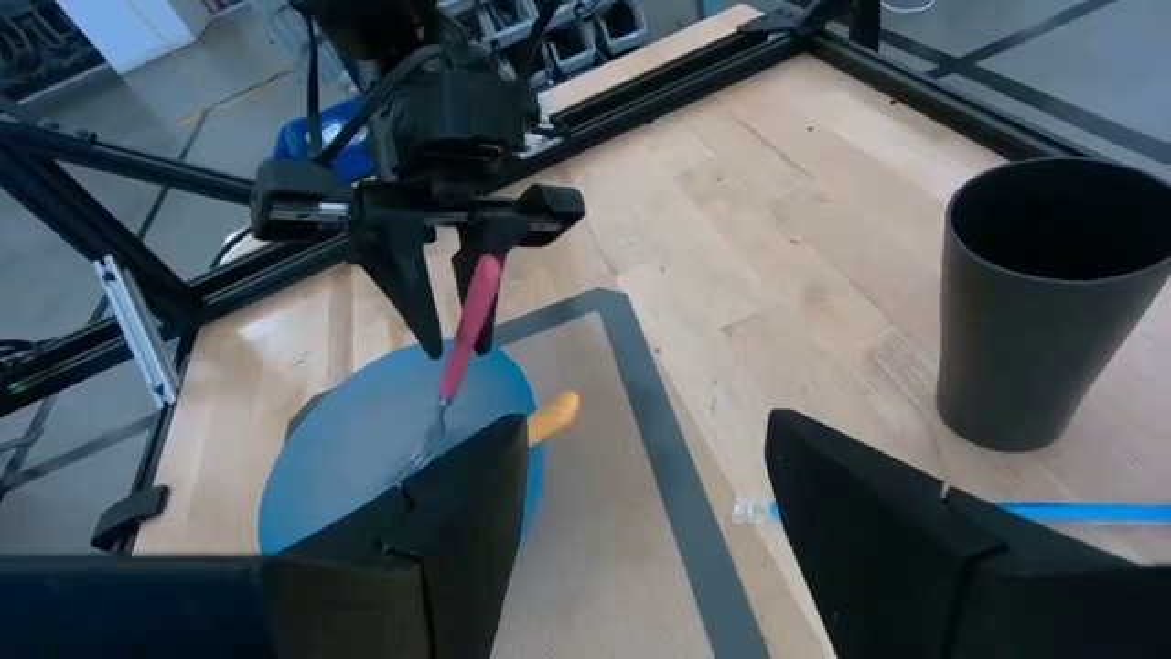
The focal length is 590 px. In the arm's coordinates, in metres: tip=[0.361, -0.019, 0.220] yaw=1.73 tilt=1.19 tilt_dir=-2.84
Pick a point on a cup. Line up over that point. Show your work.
Cup: pixel (1058, 220)
Going straight down, the gripper lands: below the image
Gap right in the image ≈ 0.168 m
Gap up in the image ≈ 0.157 m
Image right, in the arm's axes = (cos(yaw), sin(yaw)) = (cos(1.73), sin(1.73)) = (-0.159, 0.987)
Image up, in the arm's axes = (-sin(yaw), cos(yaw)) = (-0.987, -0.159)
Move = gap right × image right + gap up × image up = 0.168 × (-0.159, 0.987) + 0.157 × (-0.987, -0.159) = (-0.182, 0.141) m
New position = tip + move = (0.361, -0.019) + (-0.182, 0.141) = (0.179, 0.122) m
Distance to move = √((-0.182)² + 0.141²) = 0.230 m
Lined up to begin with (within 0.02 m)? 0.230 ≥ 0.02, so no
